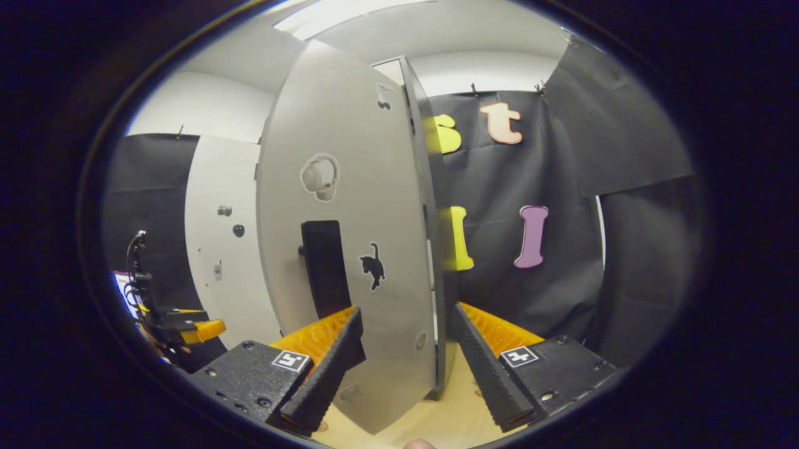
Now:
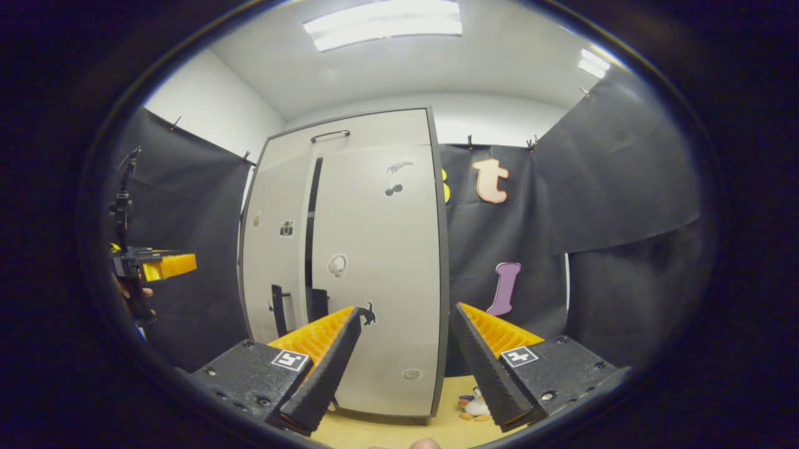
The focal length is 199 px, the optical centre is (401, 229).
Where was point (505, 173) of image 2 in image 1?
[517, 115]
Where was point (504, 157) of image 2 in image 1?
[513, 101]
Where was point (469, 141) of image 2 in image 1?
[473, 89]
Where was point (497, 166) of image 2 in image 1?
[507, 109]
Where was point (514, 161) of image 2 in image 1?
[525, 104]
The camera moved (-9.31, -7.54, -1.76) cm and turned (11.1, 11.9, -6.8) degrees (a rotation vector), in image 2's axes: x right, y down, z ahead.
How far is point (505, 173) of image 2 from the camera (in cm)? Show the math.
Same point in image 1: (517, 115)
Lens distortion: too large to triangulate
Estimated depth ≈ 88.7 cm
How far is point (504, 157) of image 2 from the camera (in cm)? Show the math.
Same point in image 1: (513, 101)
Lens distortion: too large to triangulate
Estimated depth ≈ 91.3 cm
